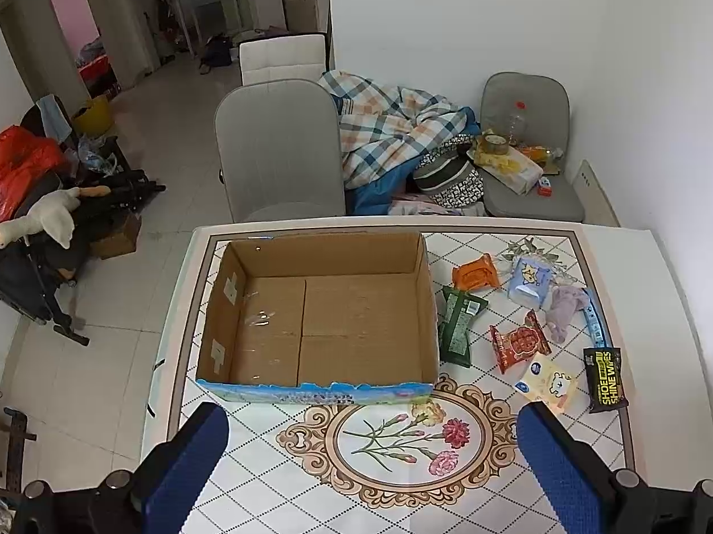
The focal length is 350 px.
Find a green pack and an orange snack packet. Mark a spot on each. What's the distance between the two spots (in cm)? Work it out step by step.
Green pack: pixel (462, 306), depth ≈ 57.0 cm
Orange snack packet: pixel (475, 275), depth ≈ 60.3 cm
Gap in the image plane ≈ 6.4 cm
Depth gap = 60.3 − 57.0 = 3.3 cm
Distance = √(gap in the image plane² + depth gap²) = √(6.4² + 3.3²) = 7.2 cm
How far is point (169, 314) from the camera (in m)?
0.629
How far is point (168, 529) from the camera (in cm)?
6.6
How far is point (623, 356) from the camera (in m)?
0.559
